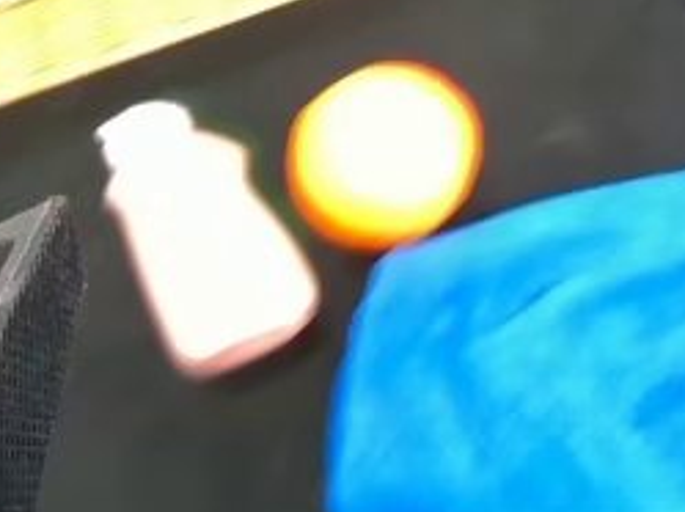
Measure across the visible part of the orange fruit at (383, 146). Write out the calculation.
True size ≈ 7.6 cm
Edges: (383, 64), (383, 249)
Apparent size = 249 - 64 = 185 px
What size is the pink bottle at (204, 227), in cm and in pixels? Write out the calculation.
True size ≈ 11.6 cm
Edges: (152, 102), (258, 356)
Apparent size = sqrt((258 - 152)^2 + (356 - 102)^2) = 275 px
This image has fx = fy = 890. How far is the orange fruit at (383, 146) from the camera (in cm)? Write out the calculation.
Distance = focal length * true size / apparent size = 890 * 7.6 / 185 = 36.6 cm
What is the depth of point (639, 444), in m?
0.324
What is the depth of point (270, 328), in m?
0.332
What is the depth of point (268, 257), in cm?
34.5
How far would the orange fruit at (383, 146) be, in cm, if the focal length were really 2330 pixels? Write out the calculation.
Distance = focal length * true size / apparent size = 2330 * 7.6 / 185 = 95.7 cm
